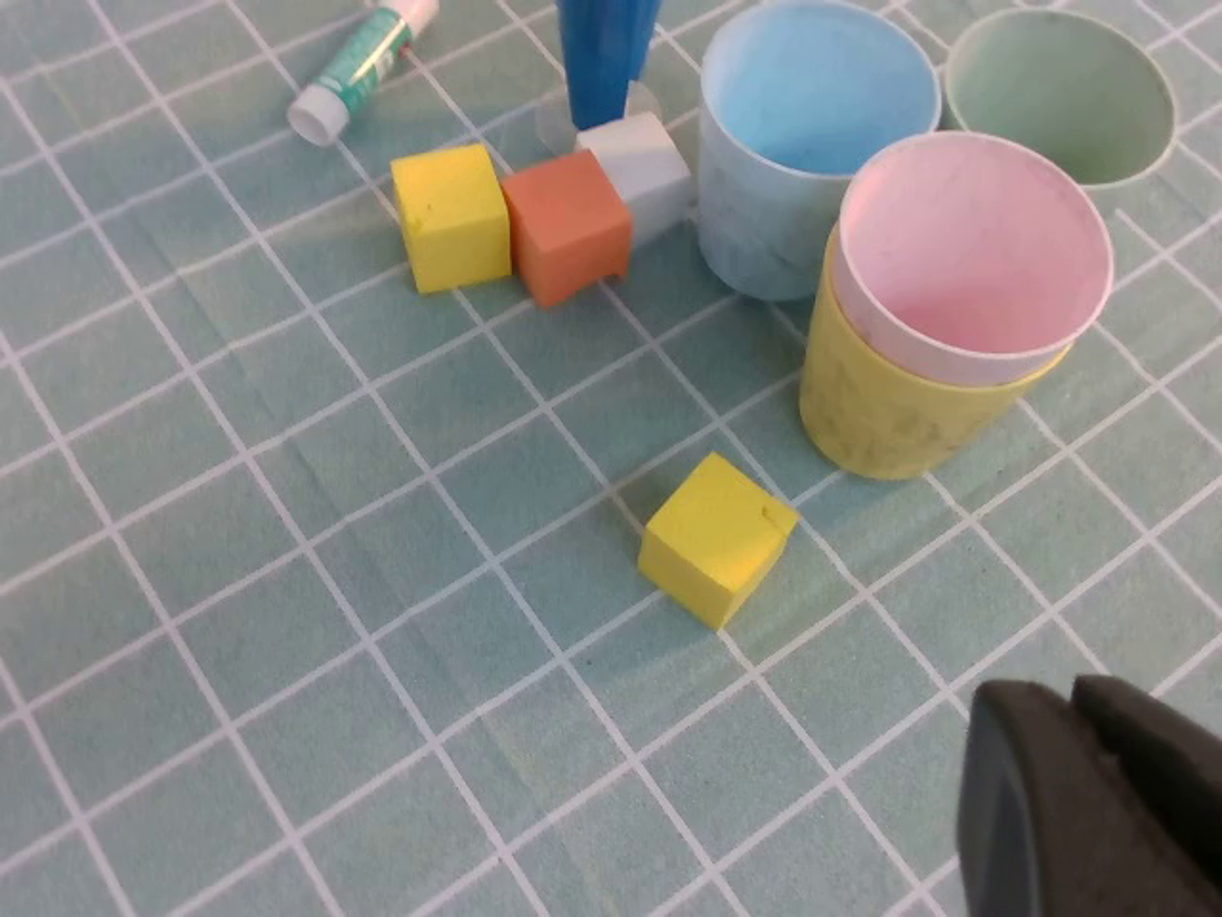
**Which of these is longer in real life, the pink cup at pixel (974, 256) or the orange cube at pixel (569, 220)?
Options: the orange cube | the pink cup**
the pink cup

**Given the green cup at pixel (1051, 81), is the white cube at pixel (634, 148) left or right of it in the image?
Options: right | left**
left

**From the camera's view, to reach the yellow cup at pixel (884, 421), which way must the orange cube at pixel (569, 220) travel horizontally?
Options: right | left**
right

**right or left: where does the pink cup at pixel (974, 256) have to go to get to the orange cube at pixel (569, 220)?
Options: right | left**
left

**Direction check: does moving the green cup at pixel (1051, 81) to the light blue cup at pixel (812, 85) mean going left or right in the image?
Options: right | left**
left

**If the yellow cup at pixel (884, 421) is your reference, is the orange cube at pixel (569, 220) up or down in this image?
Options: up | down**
up

